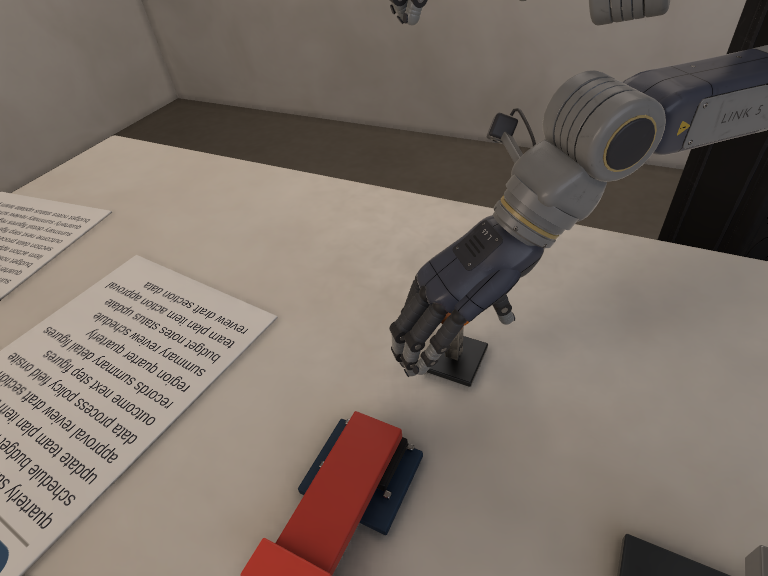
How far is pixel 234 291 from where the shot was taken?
659 mm

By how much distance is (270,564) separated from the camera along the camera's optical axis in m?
0.362

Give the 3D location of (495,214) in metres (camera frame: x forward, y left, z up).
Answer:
(0.419, -0.095, 0.063)

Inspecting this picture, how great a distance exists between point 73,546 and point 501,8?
2244 mm

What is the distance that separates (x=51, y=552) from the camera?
42.9cm

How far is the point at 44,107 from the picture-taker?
252.7cm

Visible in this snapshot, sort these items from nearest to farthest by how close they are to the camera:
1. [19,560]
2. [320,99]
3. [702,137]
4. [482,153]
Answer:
[702,137]
[19,560]
[482,153]
[320,99]

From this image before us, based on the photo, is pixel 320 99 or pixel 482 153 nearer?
pixel 482 153

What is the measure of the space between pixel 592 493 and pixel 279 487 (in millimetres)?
280

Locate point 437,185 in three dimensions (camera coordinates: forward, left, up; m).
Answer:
(2.192, -0.239, 0.458)

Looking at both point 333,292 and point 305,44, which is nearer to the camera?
point 333,292

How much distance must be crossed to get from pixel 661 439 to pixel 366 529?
284 mm

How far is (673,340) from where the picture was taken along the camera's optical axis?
53.8 cm

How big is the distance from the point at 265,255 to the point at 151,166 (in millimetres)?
406

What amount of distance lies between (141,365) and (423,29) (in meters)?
2.133

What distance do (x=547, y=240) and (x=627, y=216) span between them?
68.23 inches

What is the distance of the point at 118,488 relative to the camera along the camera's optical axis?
0.468 meters

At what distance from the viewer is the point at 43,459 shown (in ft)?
1.617

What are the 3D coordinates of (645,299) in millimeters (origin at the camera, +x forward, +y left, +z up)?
(585, -312, -14)

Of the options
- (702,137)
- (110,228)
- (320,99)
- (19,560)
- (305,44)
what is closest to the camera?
(702,137)

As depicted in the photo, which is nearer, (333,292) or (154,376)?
(154,376)

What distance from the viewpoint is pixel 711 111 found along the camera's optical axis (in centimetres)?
37.2

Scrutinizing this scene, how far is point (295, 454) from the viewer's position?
47.7 cm
